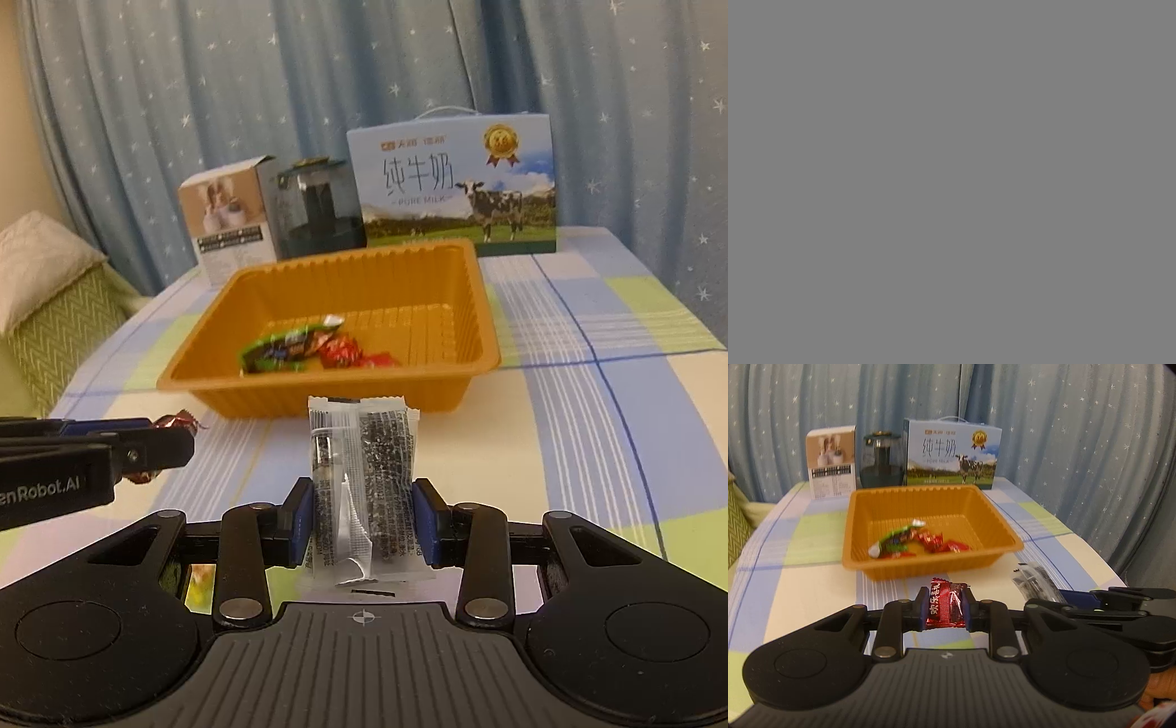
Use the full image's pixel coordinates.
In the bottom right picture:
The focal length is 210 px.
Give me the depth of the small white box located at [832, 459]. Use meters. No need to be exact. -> Estimated at 0.45 meters.
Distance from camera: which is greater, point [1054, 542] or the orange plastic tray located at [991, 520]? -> Point [1054, 542] is the more distant one.
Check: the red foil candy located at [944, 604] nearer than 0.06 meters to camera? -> Nope.
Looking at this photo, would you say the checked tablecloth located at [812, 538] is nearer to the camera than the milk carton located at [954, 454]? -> Yep.
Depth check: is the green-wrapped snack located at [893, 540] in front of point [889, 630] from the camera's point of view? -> Nope.
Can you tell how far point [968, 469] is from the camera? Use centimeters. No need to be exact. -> Estimated at 59 centimeters.
